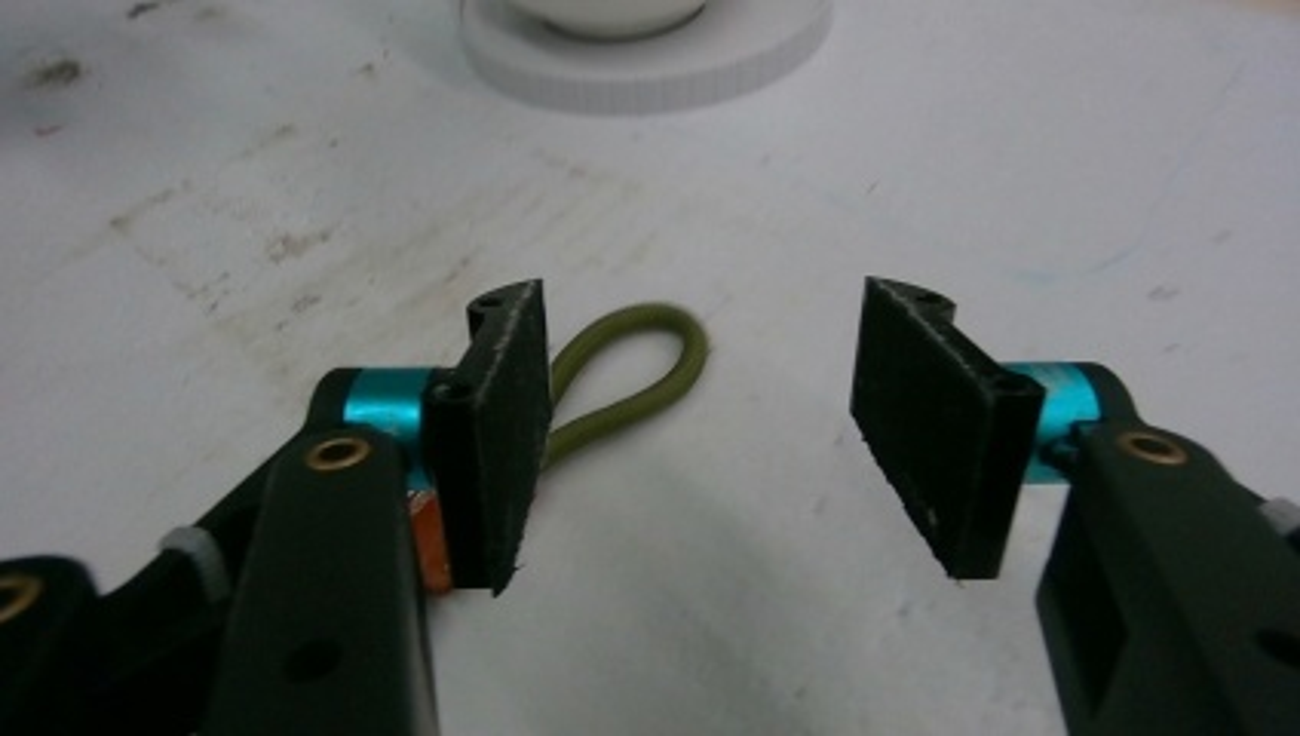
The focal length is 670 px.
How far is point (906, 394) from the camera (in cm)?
9.4
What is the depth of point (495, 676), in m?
0.137
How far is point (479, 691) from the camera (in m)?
0.135
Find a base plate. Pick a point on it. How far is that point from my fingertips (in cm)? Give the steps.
Where the fingertips would meet: at (701, 406), depth ≈ 11.2 cm
Base plate: at (645, 72), depth ≈ 25.2 cm
Ahead = object depth - fingertip depth = 25.2 - 11.2 = 14.0 cm
Right of the fingertips ≈ -1.0 cm
Down from the fingertips ≈ -11.8 cm
Total distance = √(ahead² + right² + down²) = √(14.0² + (-1.0)² + (-11.8)²) = 18.3 cm
